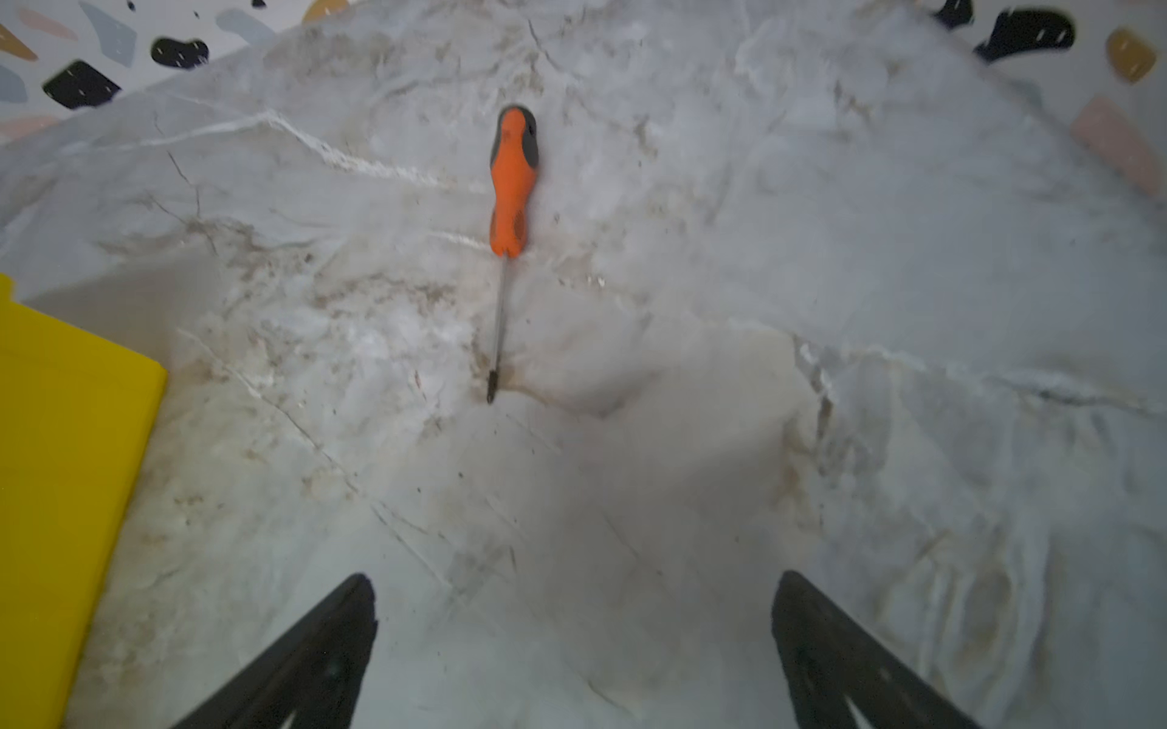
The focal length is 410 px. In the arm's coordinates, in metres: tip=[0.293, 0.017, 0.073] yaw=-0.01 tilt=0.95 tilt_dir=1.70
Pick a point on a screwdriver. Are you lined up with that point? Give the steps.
Screwdriver: pixel (516, 150)
Where the gripper would land if lowered vertically: (610, 592)
Error right in the image: about -0.040 m
Error up in the image: about 0.193 m
Image right, in the arm's axes = (cos(yaw), sin(yaw)) = (cos(-0.01), sin(-0.01)) = (1.000, -0.010)
Image up, in the arm's axes = (-sin(yaw), cos(yaw)) = (0.010, 1.000)
Move = error right * image right + error up * image up = -0.040 * (1.000, -0.010) + 0.193 * (0.010, 1.000) = (-0.038, 0.193) m
Target = tip + move = (0.293, 0.017) + (-0.038, 0.193) = (0.255, 0.210) m
Distance to move = sqrt((-0.038)^2 + 0.193^2) = 0.197 m
Lined up (within 0.02 m)? 0.197 >= 0.02, so no
